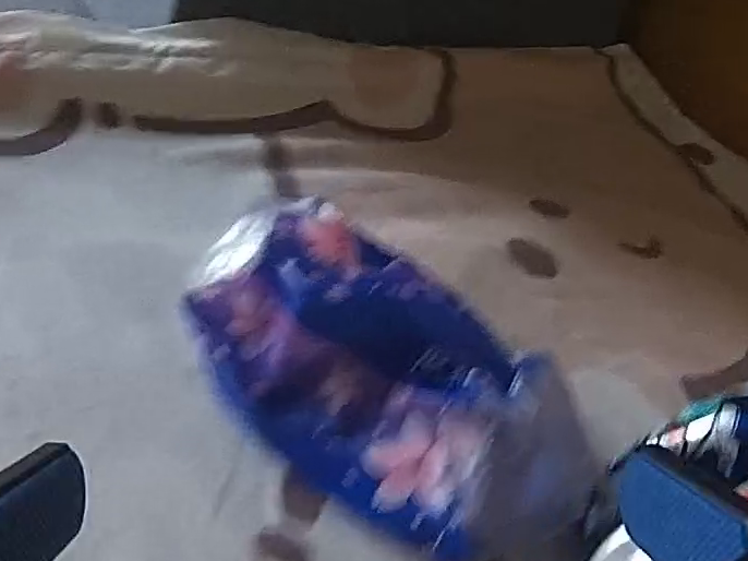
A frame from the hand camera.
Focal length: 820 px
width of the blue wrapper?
6.6 cm
